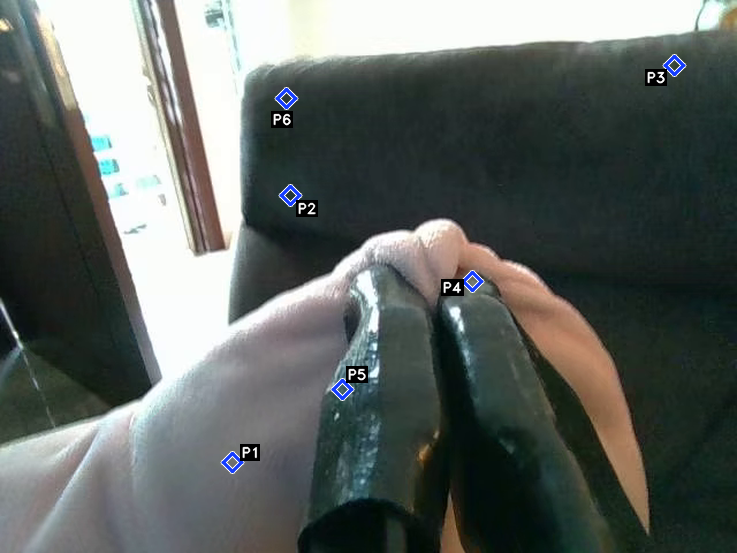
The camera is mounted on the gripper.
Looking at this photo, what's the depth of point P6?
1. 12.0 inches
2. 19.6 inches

2. 19.6 inches

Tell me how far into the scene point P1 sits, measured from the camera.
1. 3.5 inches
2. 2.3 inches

1. 3.5 inches

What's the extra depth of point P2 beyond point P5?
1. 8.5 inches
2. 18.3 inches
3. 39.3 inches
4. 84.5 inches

2. 18.3 inches

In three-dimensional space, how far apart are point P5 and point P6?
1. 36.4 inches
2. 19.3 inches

2. 19.3 inches

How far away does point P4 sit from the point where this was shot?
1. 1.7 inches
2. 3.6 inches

2. 3.6 inches

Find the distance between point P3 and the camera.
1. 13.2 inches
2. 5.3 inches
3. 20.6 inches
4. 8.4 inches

1. 13.2 inches

